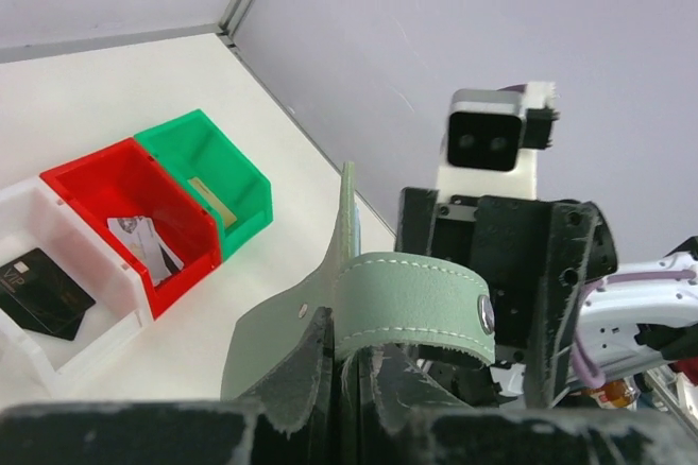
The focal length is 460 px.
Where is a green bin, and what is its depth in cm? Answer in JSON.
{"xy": [204, 161], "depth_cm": 66.1}
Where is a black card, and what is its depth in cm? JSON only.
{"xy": [35, 292], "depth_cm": 46.5}
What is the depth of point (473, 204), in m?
0.273
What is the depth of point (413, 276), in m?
0.106
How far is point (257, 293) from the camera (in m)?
0.636
